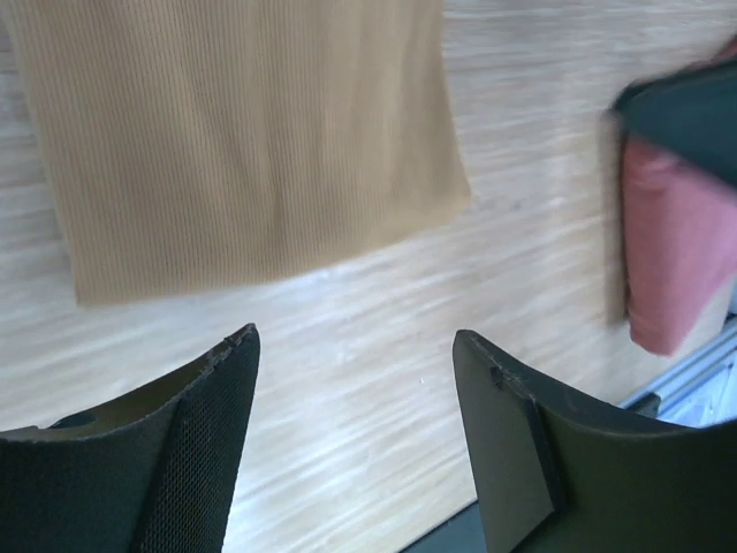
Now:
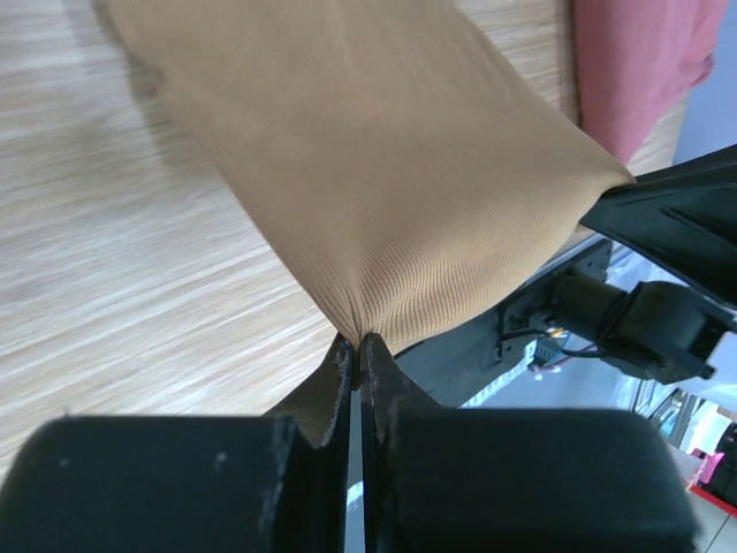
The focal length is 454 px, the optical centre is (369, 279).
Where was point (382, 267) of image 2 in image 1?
out of view
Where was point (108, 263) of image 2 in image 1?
hidden
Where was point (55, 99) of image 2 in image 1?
[83, 381]
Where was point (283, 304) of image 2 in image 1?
[299, 516]
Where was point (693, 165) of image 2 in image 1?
moved
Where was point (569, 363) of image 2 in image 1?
hidden
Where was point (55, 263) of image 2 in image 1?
hidden
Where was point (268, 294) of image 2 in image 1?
[284, 510]
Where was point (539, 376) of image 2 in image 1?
hidden
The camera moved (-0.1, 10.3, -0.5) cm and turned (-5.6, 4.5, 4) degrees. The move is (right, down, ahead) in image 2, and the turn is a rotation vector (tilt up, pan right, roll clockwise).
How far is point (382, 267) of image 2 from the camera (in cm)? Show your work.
Same point in image 1: out of view, so can't triangulate
Depth by eye ≈ 15.2 cm
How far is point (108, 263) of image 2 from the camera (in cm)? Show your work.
Same point in image 1: hidden, so can't triangulate
Depth by eye ≈ 21.1 cm
